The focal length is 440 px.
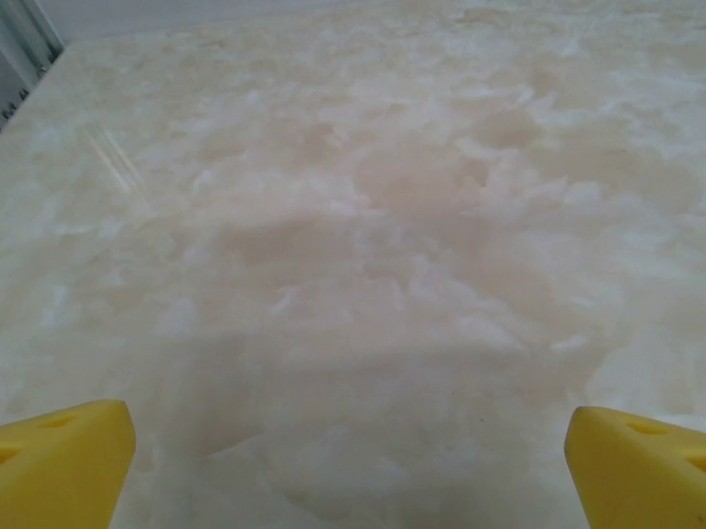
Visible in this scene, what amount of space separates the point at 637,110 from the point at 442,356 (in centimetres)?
19.3

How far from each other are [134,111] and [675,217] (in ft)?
1.109

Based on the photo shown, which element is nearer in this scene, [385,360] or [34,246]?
[385,360]

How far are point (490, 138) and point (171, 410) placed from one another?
0.212 metres

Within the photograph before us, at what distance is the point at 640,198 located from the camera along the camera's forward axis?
0.672ft

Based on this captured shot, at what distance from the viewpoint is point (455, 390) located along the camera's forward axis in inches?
6.34

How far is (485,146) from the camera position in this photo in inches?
9.51

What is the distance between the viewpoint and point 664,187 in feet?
0.680

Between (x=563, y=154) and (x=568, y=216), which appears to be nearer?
(x=568, y=216)

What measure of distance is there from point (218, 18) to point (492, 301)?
0.372 m

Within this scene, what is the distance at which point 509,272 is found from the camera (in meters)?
0.189

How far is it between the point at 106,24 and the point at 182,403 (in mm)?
430

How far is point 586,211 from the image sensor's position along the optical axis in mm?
205

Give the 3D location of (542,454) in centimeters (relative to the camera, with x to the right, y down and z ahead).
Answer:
(6.6, 6.3, 14.4)

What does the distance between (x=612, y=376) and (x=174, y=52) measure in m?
0.386

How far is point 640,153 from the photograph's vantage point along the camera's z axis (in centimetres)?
22.3

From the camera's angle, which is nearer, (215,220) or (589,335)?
(589,335)

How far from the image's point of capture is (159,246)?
0.226 metres

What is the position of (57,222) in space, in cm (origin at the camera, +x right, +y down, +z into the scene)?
(-16.6, -2.7, 24.8)

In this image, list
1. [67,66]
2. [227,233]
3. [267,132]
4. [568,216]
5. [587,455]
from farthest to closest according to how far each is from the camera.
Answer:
[67,66] → [267,132] → [227,233] → [568,216] → [587,455]

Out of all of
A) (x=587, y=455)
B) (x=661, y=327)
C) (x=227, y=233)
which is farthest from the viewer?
(x=227, y=233)

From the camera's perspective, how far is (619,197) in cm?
20.7

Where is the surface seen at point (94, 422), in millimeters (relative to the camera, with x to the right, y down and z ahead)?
(-48, 30, 82)
